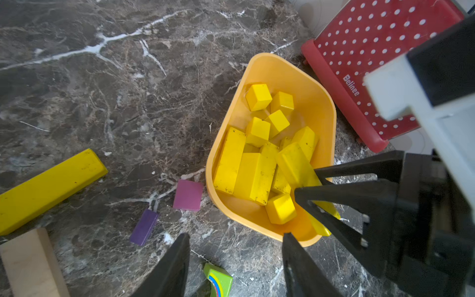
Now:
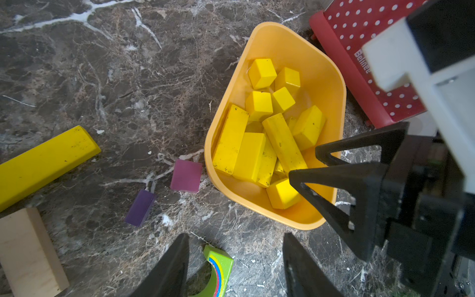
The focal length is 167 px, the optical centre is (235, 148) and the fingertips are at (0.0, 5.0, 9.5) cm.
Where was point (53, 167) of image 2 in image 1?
[64, 188]
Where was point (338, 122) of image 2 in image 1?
[330, 141]
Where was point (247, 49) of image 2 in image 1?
[245, 76]
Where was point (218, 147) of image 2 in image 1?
[218, 168]
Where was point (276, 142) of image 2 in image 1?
[272, 161]
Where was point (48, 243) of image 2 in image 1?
[55, 262]
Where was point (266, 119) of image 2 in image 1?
[262, 140]
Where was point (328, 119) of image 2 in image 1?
[320, 139]
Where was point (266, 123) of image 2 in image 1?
[263, 144]
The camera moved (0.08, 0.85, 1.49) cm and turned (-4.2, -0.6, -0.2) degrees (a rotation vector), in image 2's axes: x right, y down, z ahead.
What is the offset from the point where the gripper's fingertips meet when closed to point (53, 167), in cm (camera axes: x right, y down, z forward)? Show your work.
Match in image 1: (64, 188)
Lens distortion: small
Without the rotation = (64, 188) rotated by (4.2, 0.6, 0.2) degrees = (70, 174)
Shift in x = 70 - 53 = 17 px
Pixels from centre = 70 - 235 = -165 px
Depth = (focal length * move right - pixels from centre * move ahead) / shift = (167 * 0.08 - (-165) * 1.49) / 17 = (13.36 - (-245.85)) / 17 = 259.21 / 17 = 15.2 cm
Right of the camera ≈ -16.7 cm
Down from the camera ≈ 1.6 cm
Offset = (right, down, depth) - fingertips = (-16.7, 1.6, 15.2) - (0.0, 5.0, 9.5) = (-16.7, -3.4, 5.7) cm
Between the fingers? no
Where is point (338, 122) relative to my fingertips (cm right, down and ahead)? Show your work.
Match in image 1: (330, 141)
Lens distortion: small
Without the rotation = (330, 141) rotated by (4.2, 0.6, 0.2) degrees = (333, 129)
Shift in y = 129 - 122 = 7 px, too small to triangulate
Depth by eye ≈ 23.6 cm
Right of the camera ≈ 14.7 cm
Down from the camera ≈ -3.4 cm
Offset = (right, down, depth) - fingertips = (14.7, -3.4, 23.6) - (0.0, 5.0, 9.5) = (14.7, -8.4, 14.1) cm
Between the fingers? no
